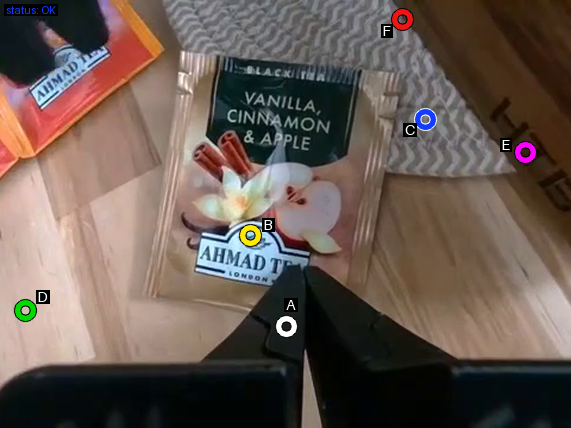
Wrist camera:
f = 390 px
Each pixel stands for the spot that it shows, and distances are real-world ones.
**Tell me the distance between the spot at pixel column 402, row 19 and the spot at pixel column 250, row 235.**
8.1 cm.

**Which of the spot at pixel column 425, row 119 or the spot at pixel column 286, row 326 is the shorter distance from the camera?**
The spot at pixel column 286, row 326.

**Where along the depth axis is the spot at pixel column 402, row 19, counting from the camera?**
11.9 cm.

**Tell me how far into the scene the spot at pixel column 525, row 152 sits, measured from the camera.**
10.0 cm.

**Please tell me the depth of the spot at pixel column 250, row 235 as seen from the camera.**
11.1 cm.

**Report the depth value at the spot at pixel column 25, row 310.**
12.7 cm.

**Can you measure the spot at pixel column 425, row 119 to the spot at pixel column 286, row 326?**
7.6 cm.

